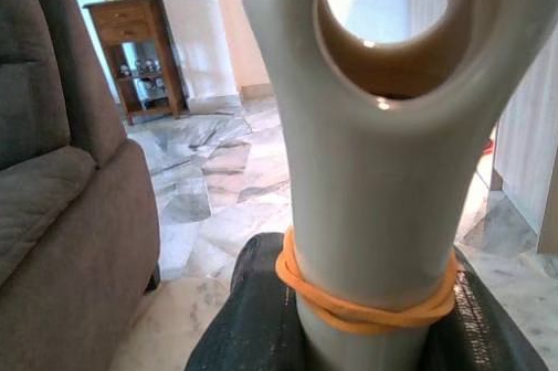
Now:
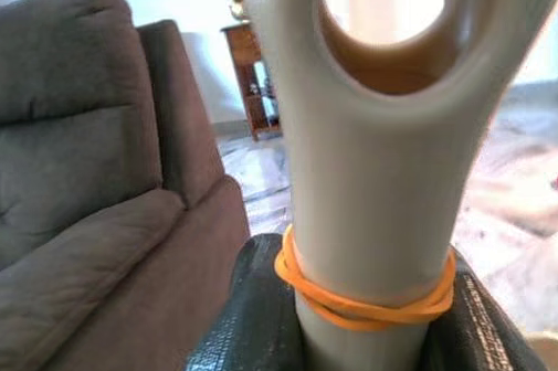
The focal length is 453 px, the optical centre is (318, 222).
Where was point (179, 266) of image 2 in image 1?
[99, 216]
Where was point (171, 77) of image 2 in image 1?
[72, 39]
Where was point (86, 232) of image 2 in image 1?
[3, 184]
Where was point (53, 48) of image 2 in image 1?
out of view
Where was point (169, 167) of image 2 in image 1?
[77, 125]
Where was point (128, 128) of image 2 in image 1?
[36, 85]
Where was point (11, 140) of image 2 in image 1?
out of view
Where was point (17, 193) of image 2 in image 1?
out of view
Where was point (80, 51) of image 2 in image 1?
out of view
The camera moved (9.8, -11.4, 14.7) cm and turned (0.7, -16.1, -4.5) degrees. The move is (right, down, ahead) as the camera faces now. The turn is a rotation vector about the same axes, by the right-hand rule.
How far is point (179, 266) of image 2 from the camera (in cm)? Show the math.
In image 1: (99, 216)
Lens distortion: small
With the camera's turn undone = (99, 216) rotated by (-0.7, 16.1, 4.5) degrees = (241, 211)
Parallax in x = 241 - 179 = 62 px
Pixels from centre = 241 - 318 = -77 px
Depth = (focal length * move right - pixels from centre * move ahead) / parallax = (453 * 9.8 - (-77) * 14.7) / 62 = (4439.4 - (-1131.9)) / 62 = 5571.3 / 62 = 89.9 cm
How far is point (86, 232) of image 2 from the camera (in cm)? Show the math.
In image 1: (3, 184)
Lens distortion: small
With the camera's turn undone = (3, 184) rotated by (-0.7, 16.1, 4.5) degrees = (168, 178)
Parallax in x = 168 - 86 = 82 px
Pixels from centre = 168 - 318 = -150 px
Depth = (focal length * move right - pixels from centre * move ahead) / parallax = (453 * 9.8 - (-150) * 14.7) / 82 = (4439.4 - (-2205)) / 82 = 6644.4 / 82 = 81.0 cm
